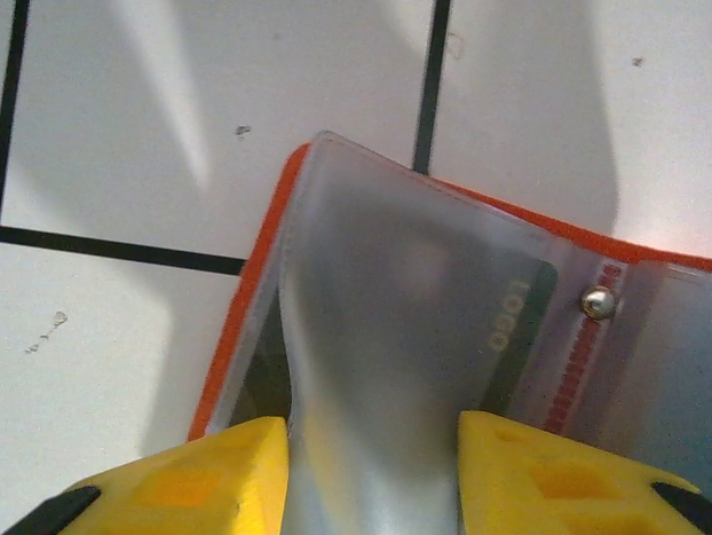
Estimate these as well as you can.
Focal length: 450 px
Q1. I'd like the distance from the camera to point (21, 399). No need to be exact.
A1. 0.11 metres

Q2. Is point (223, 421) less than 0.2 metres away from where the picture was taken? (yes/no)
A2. yes

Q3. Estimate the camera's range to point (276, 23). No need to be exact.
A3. 0.10 metres

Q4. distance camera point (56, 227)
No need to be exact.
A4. 0.11 metres

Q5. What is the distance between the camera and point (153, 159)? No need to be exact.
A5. 0.11 metres

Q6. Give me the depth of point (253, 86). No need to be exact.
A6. 0.10 metres

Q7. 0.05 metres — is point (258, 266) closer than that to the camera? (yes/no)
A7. no

